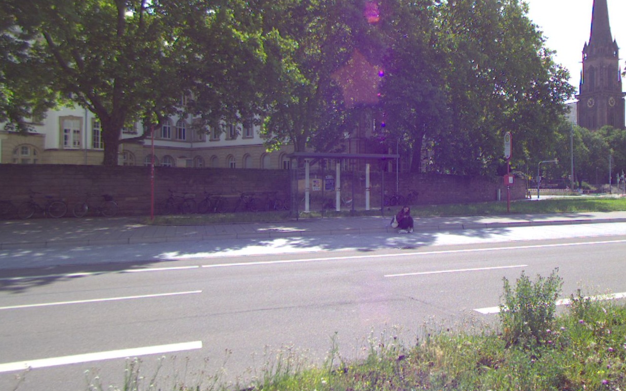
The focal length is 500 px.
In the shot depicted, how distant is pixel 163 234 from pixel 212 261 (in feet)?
16.3

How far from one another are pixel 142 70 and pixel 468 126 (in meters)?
26.6

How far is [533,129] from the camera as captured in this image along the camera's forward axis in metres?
41.5

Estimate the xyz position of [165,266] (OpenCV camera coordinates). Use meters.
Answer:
(-2.92, 1.36, 10.66)

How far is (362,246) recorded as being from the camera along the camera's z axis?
1339cm

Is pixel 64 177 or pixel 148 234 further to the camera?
pixel 64 177

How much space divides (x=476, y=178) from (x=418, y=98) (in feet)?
63.5

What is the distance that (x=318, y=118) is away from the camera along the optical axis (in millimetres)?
36756

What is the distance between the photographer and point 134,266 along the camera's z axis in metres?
10.8

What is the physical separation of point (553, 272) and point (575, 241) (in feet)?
18.3

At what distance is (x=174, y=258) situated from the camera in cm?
1207

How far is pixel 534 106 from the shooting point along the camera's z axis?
1577 inches

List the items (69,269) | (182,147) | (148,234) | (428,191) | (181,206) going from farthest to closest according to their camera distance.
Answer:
(182,147) → (428,191) → (181,206) → (148,234) → (69,269)

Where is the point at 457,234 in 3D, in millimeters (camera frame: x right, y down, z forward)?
(4574, 1208, 15350)

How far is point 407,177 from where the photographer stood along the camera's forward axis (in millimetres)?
36136

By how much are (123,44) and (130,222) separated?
6.66 metres

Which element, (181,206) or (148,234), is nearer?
(148,234)

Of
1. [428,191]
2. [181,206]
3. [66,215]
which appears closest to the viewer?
[66,215]

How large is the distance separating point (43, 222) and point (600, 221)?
2050 cm

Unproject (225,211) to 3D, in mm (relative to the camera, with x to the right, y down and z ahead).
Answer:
(-3677, 642, 22451)

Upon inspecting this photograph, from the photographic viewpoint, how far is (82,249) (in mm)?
13708

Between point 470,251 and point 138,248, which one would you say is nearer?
point 470,251

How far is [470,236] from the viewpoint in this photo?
14.7 m
